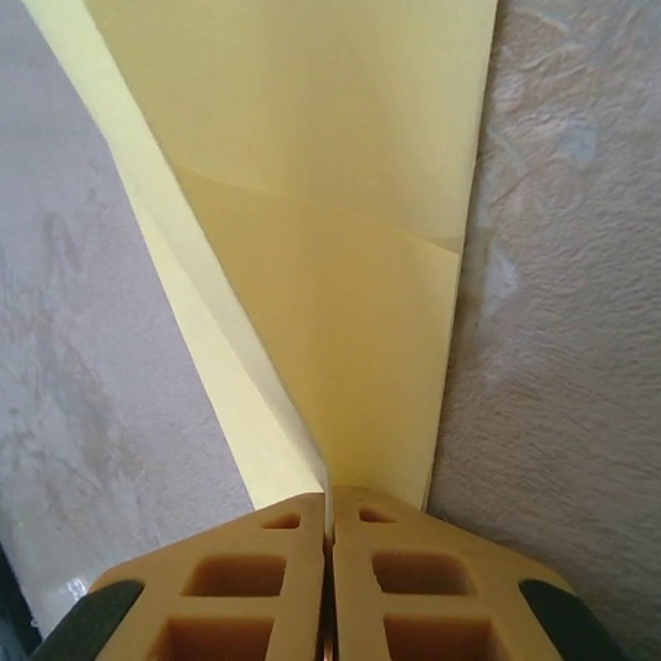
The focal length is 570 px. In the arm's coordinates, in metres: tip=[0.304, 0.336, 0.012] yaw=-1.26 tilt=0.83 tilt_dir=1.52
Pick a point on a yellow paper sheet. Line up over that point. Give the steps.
Yellow paper sheet: at (305, 98)
Where the gripper would land: (347, 507)
Error right in the image ~ 0.001 m
Error up in the image ~ 0.064 m
Image right, in the arm's axes = (cos(yaw), sin(yaw)) = (cos(-1.26), sin(-1.26)) = (0.306, -0.952)
Image up, in the arm's axes = (-sin(yaw), cos(yaw)) = (0.952, 0.306)
Move = error right * image right + error up * image up = 0.001 * (0.306, -0.952) + 0.064 * (0.952, 0.306) = (0.061, 0.019) m
Target = tip + move = (0.304, 0.336) + (0.061, 0.019) = (0.365, 0.355) m
Length of the move = sqrt(0.061**2 + 0.019**2) = 0.064 m
Lined up before the move (within 0.02 m)? 0.064 >= 0.02, so no
